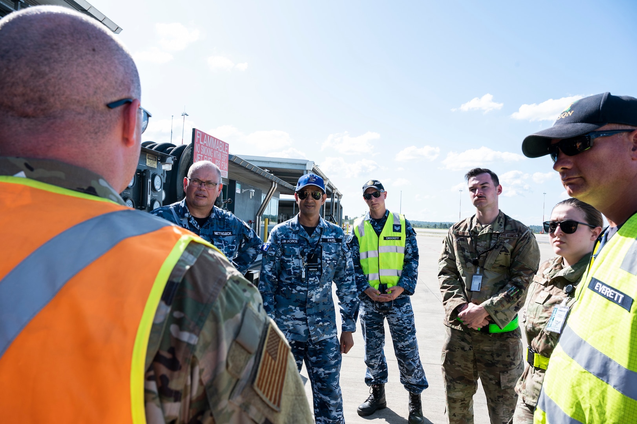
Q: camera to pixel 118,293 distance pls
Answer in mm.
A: 725
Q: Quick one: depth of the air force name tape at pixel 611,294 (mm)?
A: 995
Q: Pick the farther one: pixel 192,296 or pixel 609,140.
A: pixel 609,140
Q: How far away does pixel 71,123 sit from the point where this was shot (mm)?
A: 833
